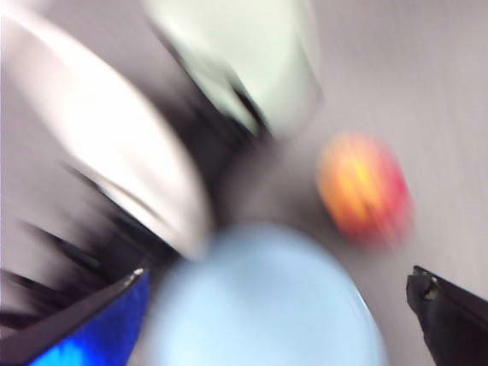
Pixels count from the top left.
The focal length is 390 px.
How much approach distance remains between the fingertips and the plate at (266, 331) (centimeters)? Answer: 17.8 centimeters.
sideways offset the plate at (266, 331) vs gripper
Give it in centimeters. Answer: 1.3 centimeters to the left.
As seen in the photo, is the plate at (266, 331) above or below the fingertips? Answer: Below.
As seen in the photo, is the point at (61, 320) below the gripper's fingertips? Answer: Yes.
